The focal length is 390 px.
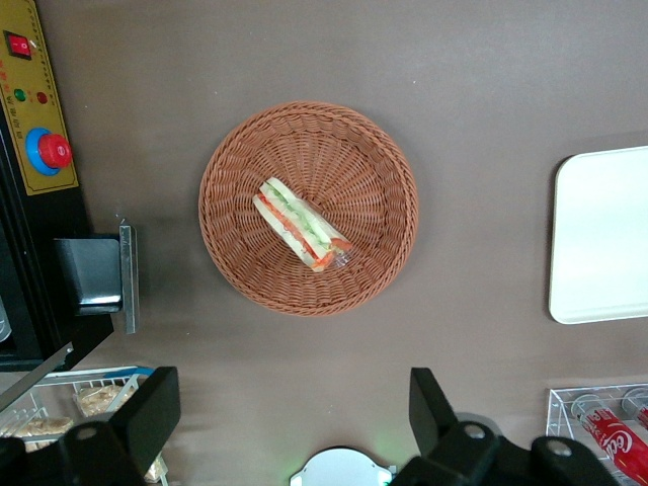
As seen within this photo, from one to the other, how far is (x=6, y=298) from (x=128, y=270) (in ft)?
0.429

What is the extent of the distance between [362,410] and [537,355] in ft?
1.009

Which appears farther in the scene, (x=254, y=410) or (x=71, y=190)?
(x=254, y=410)

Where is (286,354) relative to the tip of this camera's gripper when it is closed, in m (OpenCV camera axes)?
(-0.056, 0.126, 0.494)

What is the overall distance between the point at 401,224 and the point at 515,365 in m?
0.335

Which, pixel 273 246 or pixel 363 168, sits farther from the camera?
pixel 273 246

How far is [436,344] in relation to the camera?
645 millimetres

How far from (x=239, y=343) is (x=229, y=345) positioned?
0.018m

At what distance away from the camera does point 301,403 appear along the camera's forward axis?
0.688 m

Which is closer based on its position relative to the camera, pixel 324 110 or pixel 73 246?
pixel 324 110

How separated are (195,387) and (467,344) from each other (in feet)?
1.538

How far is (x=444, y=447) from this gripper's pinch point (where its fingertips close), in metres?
0.077

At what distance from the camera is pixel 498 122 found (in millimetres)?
535

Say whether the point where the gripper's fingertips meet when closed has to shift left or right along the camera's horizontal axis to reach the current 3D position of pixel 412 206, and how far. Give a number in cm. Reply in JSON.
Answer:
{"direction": "right", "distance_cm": 12.5}

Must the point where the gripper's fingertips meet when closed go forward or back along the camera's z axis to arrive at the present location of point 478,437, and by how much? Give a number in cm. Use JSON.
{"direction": "back", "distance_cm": 6.3}

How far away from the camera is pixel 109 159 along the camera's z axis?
22.18 inches

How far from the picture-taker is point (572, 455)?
0.303ft

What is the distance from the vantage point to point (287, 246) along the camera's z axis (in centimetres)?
58.1

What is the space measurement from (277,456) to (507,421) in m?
0.420

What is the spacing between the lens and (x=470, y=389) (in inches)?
26.40

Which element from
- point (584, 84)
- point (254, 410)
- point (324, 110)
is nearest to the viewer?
point (324, 110)

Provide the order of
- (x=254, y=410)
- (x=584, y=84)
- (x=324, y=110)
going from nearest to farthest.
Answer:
1. (x=324, y=110)
2. (x=584, y=84)
3. (x=254, y=410)

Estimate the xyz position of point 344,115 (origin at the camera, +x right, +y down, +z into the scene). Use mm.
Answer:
(22, -163, 484)

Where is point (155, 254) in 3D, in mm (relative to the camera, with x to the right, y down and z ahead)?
(-266, 10, 607)

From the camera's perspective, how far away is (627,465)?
0.573 meters

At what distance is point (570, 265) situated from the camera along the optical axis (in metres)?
0.594

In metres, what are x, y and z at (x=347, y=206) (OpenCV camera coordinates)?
(0.030, -0.060, 0.559)
